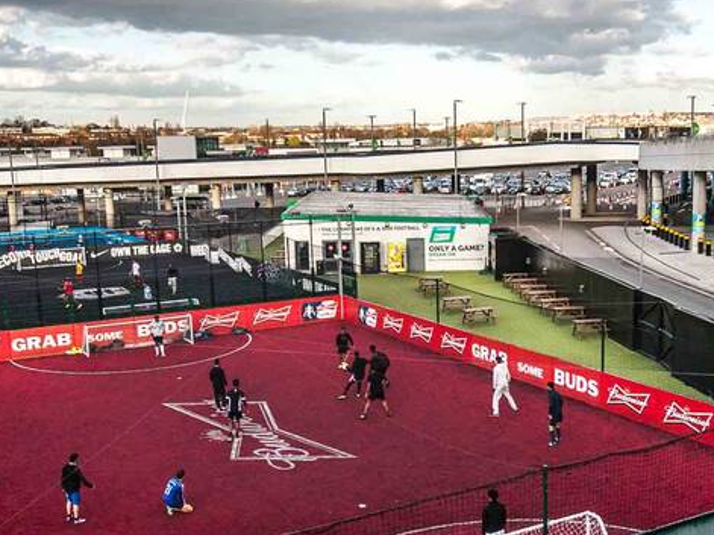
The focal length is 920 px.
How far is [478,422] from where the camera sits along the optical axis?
2541 centimetres

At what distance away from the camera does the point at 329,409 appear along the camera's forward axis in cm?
2736

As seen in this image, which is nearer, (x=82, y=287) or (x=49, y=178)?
(x=82, y=287)

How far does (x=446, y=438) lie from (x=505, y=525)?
671 cm

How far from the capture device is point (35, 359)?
118 feet

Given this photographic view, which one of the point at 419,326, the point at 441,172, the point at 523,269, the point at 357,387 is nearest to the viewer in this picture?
the point at 357,387

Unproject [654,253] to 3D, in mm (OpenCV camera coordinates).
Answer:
(19052, -880, 57540)

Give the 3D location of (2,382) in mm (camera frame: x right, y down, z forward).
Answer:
(-12019, 3998, 32561)

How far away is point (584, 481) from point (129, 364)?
19.9m

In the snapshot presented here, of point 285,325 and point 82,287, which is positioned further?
point 82,287

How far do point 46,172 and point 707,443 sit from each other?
7116cm

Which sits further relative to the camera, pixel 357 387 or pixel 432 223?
pixel 432 223

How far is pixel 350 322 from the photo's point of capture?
1627 inches

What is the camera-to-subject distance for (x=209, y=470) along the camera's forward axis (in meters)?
22.2

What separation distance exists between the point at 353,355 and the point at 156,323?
8.18 m

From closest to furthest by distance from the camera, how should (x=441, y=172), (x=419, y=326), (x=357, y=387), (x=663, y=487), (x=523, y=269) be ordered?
(x=663, y=487) < (x=357, y=387) < (x=419, y=326) < (x=523, y=269) < (x=441, y=172)

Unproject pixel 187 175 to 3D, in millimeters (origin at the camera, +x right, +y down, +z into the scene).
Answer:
(-14131, -7694, 80387)

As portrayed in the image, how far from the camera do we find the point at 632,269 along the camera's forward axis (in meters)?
51.8

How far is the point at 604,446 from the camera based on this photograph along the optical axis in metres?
22.8

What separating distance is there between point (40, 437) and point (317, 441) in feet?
25.3

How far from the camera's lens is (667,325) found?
29.5 meters

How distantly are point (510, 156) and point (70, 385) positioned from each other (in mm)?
52833

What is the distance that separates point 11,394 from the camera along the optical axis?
101ft
